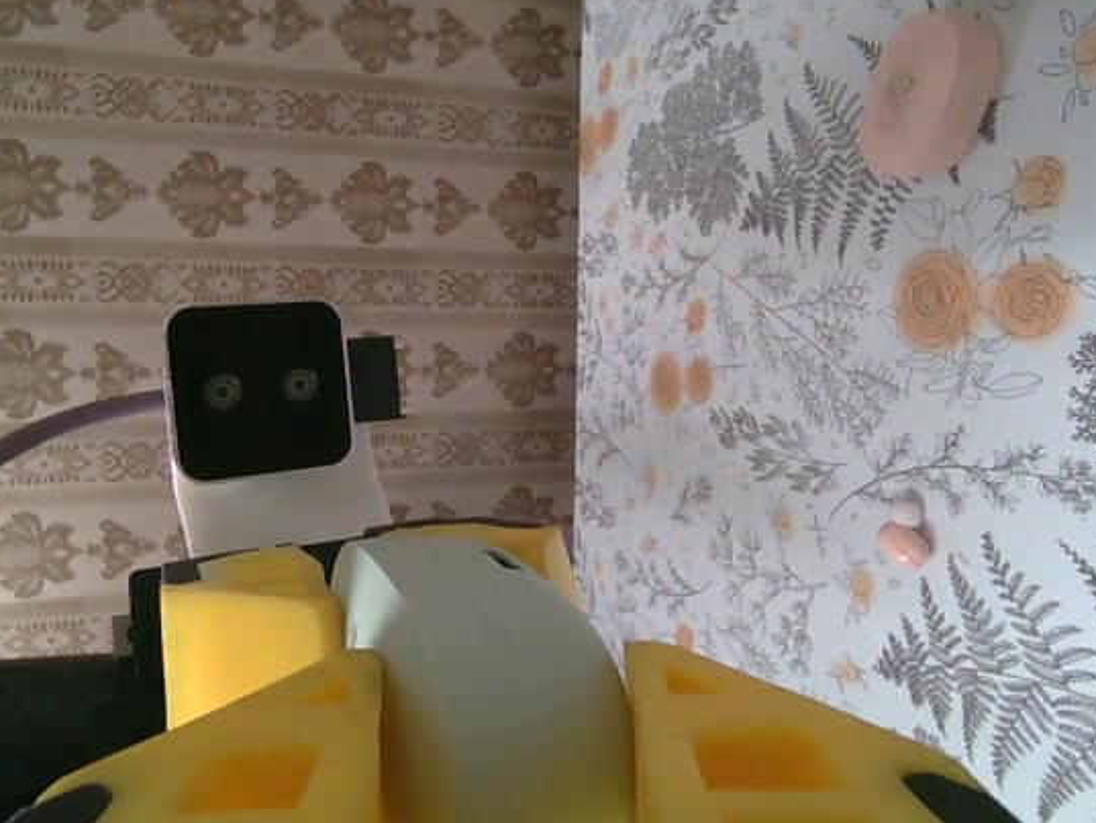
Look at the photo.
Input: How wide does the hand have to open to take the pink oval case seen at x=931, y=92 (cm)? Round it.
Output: 4
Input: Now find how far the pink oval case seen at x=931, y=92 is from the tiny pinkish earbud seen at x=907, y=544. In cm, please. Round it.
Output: 17
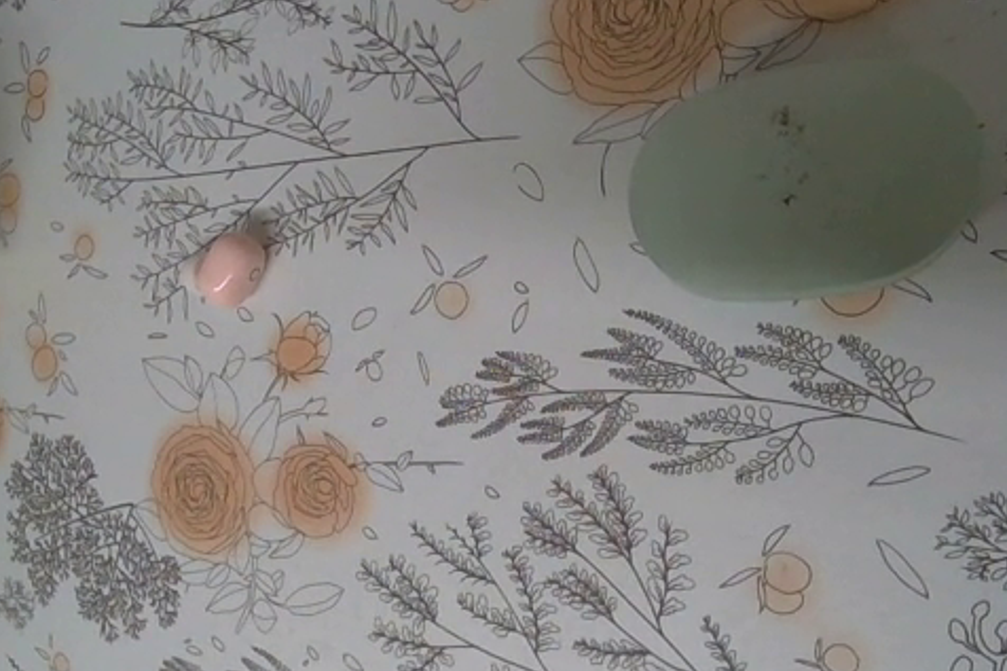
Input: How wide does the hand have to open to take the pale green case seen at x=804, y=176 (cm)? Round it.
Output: 4
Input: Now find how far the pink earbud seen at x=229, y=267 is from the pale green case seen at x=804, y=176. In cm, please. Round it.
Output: 14
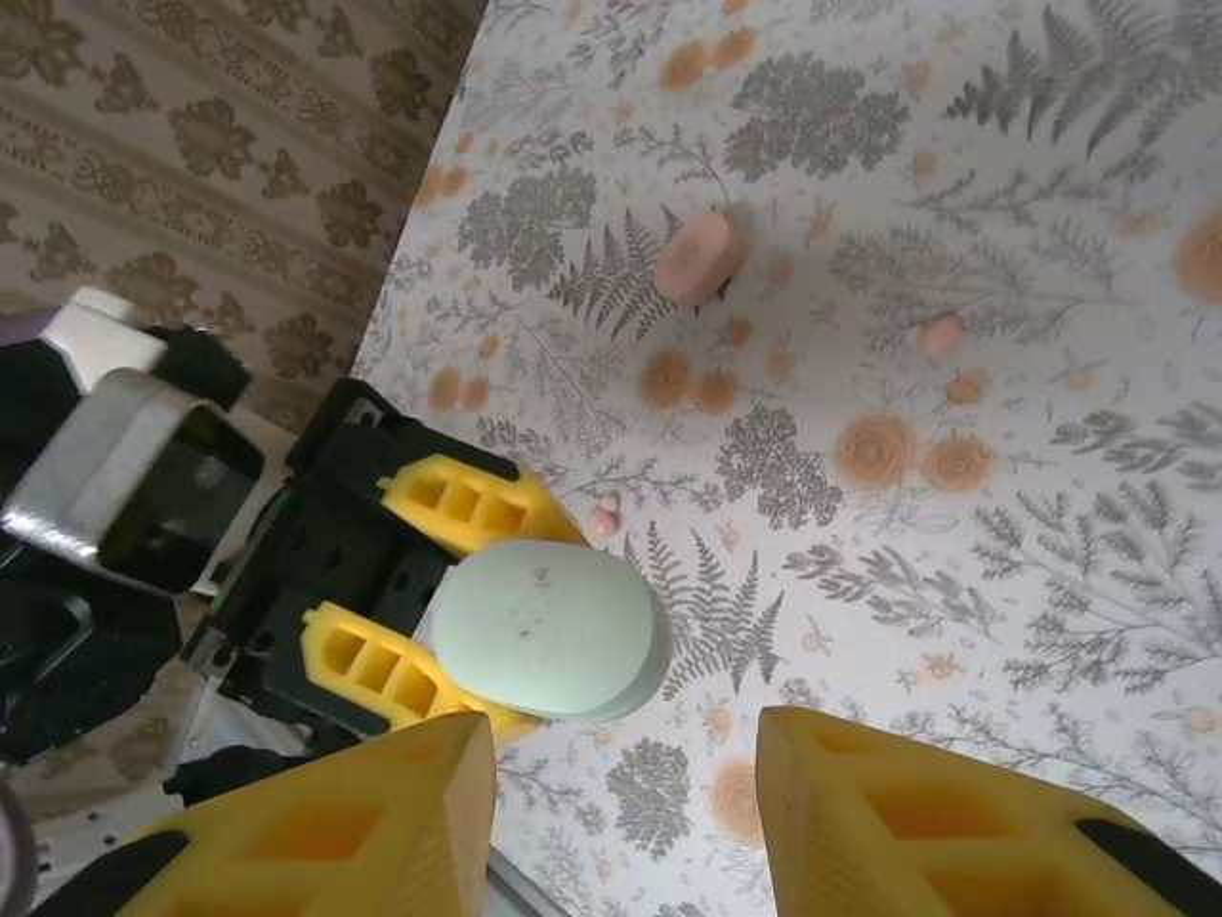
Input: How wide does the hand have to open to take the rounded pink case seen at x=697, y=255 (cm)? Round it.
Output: 6
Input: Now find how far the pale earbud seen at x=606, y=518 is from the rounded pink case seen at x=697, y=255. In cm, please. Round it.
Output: 17
